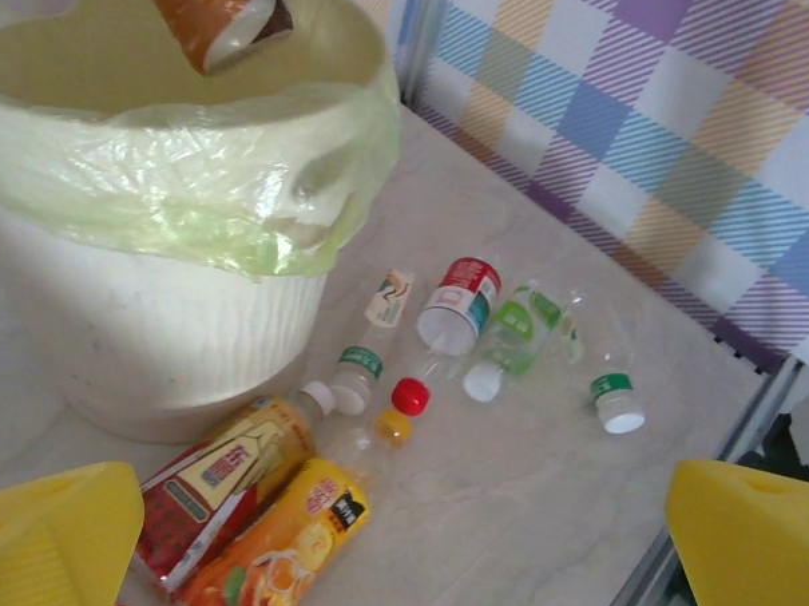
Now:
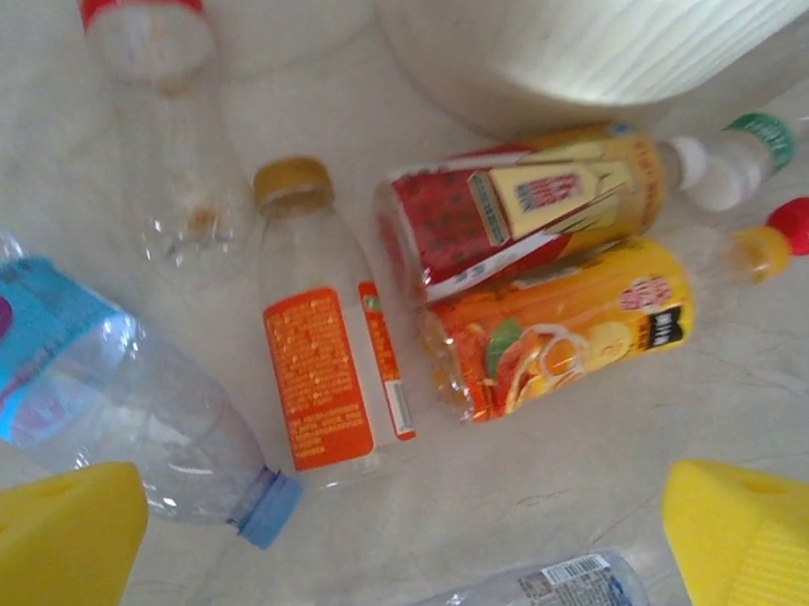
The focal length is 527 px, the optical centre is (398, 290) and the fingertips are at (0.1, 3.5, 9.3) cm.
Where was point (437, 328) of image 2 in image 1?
out of view
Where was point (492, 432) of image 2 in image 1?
out of view
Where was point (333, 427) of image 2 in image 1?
out of view
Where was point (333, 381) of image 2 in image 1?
out of view
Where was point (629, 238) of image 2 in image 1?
[305, 463]
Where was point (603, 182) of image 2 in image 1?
[261, 440]
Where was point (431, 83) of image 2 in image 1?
[125, 431]
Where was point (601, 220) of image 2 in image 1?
[272, 463]
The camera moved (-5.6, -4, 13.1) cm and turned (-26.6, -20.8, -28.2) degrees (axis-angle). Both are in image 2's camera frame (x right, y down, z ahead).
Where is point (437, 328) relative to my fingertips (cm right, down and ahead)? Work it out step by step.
Match in image 1: out of view, so can't triangulate
Depth by eye ≈ 24.4 cm
Right of the camera = (x - centre x) · depth / focal length = (437 - 398) · 24.4 / 527 = 1.8 cm
Down from the camera = (y - centre y) · depth / focal length = (328 - 290) · 24.4 / 527 = 1.8 cm
From the fingertips = (right, down, depth) - fingertips = (1.8, 1.8, 24.4) - (0.1, 3.5, 9.3) = (1.7, -1.7, 15.1) cm
Would the fingertips close on that exact spot? no
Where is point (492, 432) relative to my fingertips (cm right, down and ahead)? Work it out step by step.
Match in image 1: out of view, so can't triangulate
Depth by eye ≈ 29.0 cm
Right of the camera = (x - centre x) · depth / focal length = (492 - 398) · 29.0 / 527 = 5.2 cm
Down from the camera = (y - centre y) · depth / focal length = (432 - 290) · 29.0 / 527 = 7.8 cm
From the fingertips = (right, down, depth) - fingertips = (5.2, 7.8, 29.0) - (0.1, 3.5, 9.3) = (5.1, 4.3, 19.7) cm
Would the fingertips close on that exact spot? no
